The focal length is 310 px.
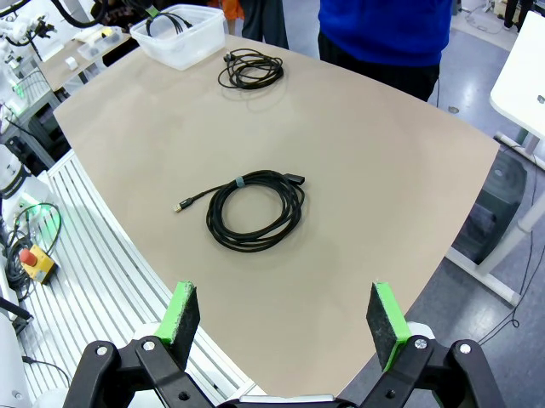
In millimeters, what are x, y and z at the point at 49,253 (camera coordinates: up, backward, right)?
(-124, -706, -639)

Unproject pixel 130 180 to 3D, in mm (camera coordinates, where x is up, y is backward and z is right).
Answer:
(61, -581, -293)

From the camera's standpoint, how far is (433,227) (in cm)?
42.1

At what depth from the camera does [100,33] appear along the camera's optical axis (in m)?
1.67

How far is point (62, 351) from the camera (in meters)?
0.55

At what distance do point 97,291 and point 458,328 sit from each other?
131.7 cm

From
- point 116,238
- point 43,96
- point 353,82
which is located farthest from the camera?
point 43,96

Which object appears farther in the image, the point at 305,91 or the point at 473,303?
the point at 473,303

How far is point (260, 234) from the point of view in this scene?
17.20 inches

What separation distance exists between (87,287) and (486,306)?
148.9cm

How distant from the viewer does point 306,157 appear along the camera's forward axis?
53.2cm

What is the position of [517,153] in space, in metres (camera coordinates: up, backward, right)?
(0.365, -1.509, 1.553)

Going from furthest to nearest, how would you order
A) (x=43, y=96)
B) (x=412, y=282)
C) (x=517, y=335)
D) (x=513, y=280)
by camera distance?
1. (x=43, y=96)
2. (x=513, y=280)
3. (x=517, y=335)
4. (x=412, y=282)

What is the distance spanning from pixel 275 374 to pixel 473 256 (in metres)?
1.27

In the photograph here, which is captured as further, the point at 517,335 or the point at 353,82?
the point at 517,335

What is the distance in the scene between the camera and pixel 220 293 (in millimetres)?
422

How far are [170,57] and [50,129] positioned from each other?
216.5 centimetres

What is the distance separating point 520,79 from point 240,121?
778 millimetres

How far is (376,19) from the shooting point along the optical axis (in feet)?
2.06

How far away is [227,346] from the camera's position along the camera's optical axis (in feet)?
1.24

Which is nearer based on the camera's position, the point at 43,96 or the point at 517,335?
the point at 517,335

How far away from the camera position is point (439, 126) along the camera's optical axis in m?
0.53

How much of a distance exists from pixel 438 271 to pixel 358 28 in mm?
1066
